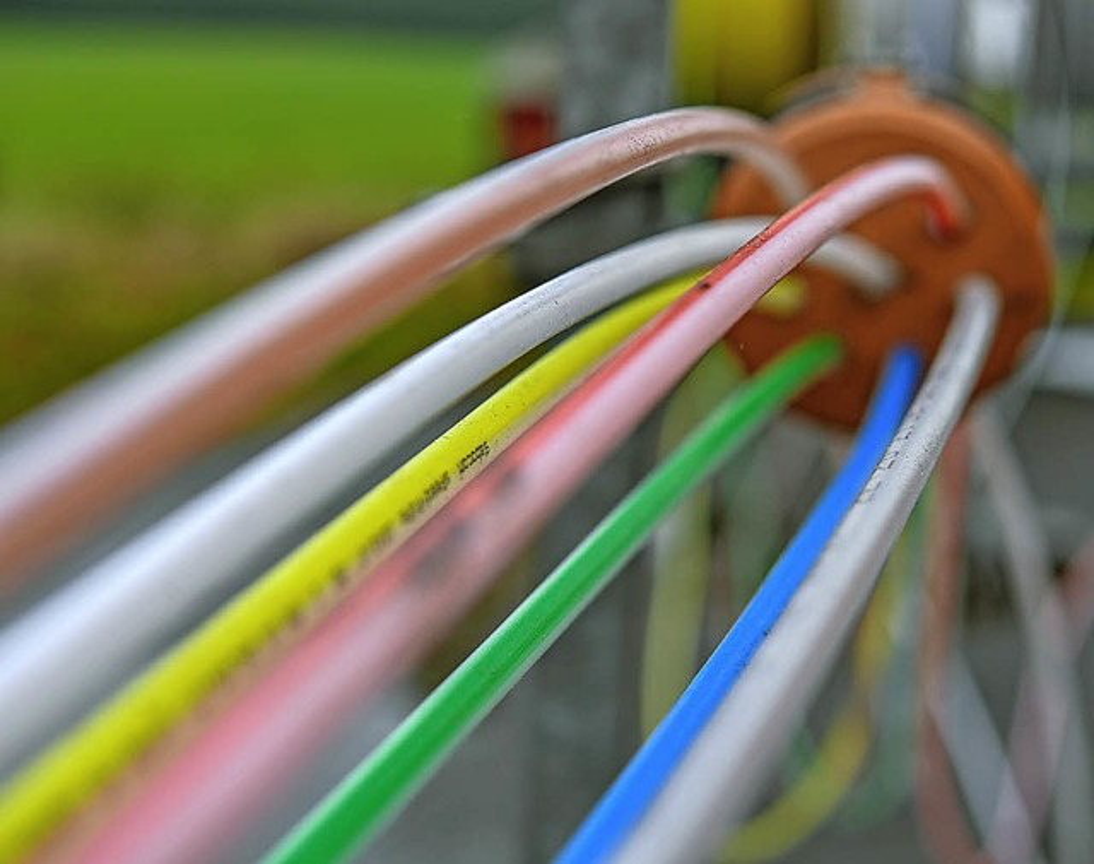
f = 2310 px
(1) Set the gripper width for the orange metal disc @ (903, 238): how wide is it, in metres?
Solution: 0.059 metres
